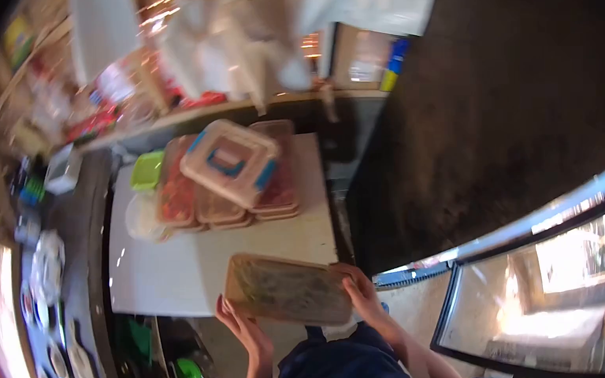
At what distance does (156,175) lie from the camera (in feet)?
1.959

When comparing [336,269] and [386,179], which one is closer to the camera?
[336,269]

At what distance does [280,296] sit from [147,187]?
475mm

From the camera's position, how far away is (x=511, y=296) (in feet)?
4.245

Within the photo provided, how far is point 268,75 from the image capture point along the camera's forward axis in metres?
0.508

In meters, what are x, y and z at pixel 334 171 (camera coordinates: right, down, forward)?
(0.192, -0.105, 1.439)

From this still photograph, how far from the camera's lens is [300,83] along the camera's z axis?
580 mm

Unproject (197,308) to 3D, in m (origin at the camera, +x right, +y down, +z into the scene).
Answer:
(-0.321, 0.343, 0.607)

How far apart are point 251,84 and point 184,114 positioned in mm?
327

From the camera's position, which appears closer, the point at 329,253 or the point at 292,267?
the point at 292,267

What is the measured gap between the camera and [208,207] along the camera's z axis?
1.944ft

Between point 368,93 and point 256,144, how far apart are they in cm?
45.2

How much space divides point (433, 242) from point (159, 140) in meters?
0.948

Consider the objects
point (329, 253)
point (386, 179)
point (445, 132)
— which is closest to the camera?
point (445, 132)

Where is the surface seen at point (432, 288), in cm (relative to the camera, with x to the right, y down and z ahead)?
(84.5, 66.1, 133.6)

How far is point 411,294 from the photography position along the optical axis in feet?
4.489

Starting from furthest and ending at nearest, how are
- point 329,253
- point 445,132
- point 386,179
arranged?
point 386,179
point 329,253
point 445,132

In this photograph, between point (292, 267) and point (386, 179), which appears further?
point (386, 179)

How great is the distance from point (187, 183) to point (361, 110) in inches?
26.24

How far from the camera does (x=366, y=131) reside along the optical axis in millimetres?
988

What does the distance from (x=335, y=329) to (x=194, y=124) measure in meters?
1.375

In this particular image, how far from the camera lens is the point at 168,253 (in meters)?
0.592

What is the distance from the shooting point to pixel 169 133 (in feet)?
2.488
